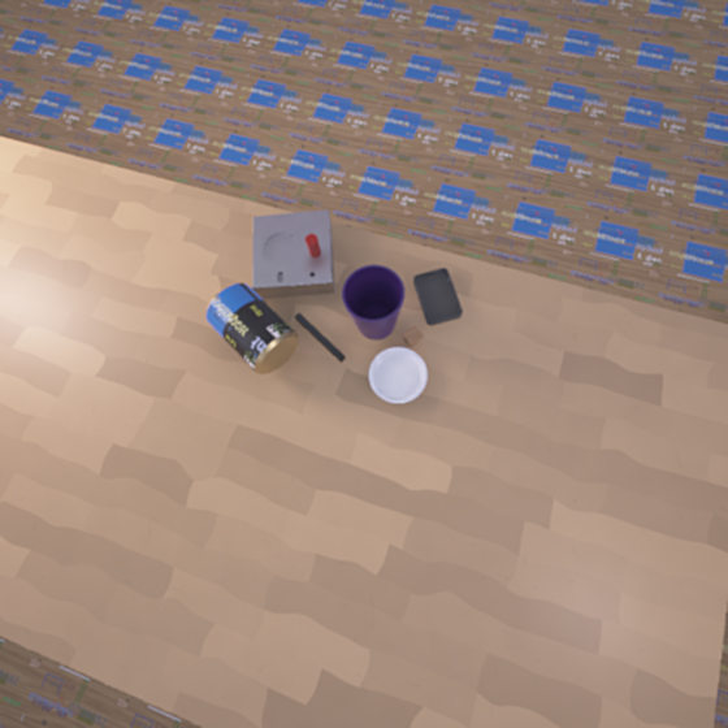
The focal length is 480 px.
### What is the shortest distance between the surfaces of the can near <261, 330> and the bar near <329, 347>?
2.3 centimeters

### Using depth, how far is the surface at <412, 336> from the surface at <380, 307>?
6.6 centimeters

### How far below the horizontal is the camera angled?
72°

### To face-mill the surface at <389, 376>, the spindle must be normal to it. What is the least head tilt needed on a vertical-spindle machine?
0°

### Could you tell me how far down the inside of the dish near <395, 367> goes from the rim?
1.0 centimeters

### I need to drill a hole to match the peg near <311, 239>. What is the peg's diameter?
1.7 centimeters

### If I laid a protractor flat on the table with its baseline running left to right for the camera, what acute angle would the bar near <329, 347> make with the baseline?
45°

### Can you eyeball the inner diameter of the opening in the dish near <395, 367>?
7.0 centimeters

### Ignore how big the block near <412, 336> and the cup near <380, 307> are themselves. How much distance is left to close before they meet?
1.4 centimeters

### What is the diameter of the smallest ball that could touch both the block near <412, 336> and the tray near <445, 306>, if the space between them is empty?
1.8 centimeters

